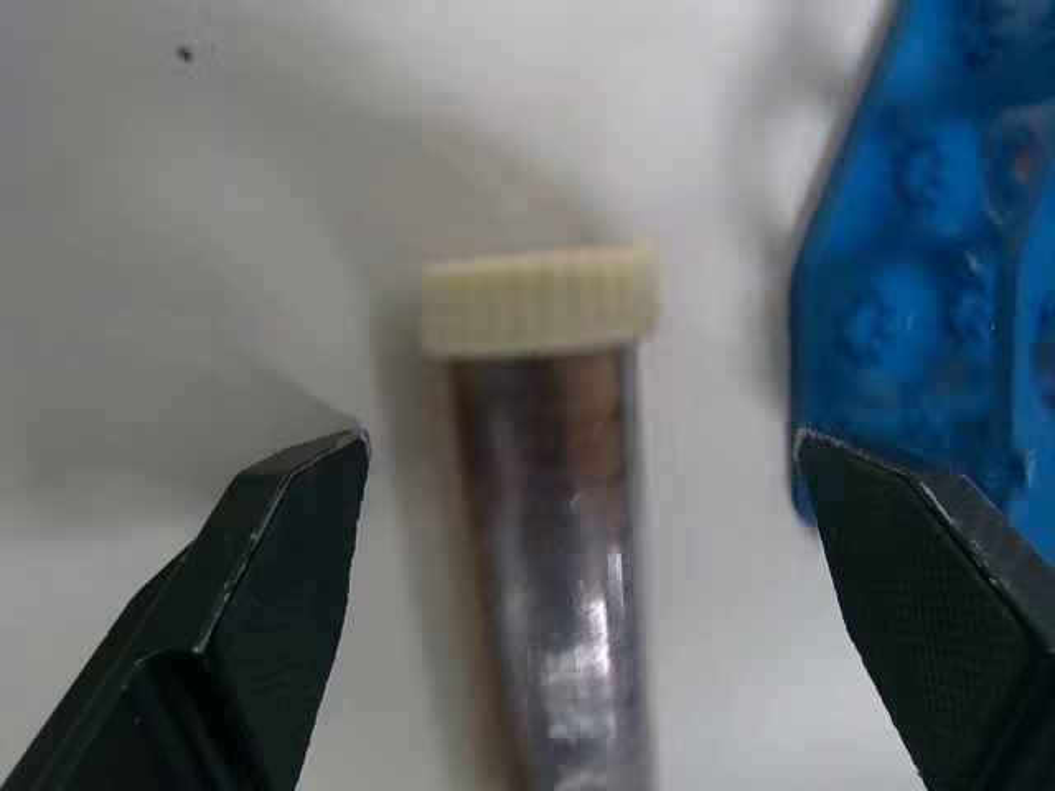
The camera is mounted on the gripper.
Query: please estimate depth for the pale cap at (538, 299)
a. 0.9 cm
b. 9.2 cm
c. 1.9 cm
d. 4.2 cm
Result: b. 9.2 cm
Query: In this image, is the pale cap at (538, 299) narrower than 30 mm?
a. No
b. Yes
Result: b. Yes
